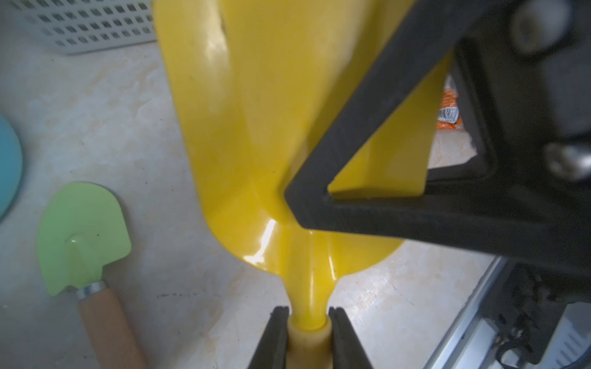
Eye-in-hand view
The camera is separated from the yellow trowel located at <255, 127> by 0.062 metres.
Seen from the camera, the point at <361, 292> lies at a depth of 0.213 metres.
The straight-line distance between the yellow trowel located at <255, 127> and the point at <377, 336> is 0.226 metres.
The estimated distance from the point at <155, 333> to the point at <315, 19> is 0.235 metres.
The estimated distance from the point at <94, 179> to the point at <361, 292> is 0.284 metres.
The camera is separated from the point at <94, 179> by 0.199 metres.
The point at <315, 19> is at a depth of 0.049 metres.
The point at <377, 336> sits 0.205 metres from the camera.
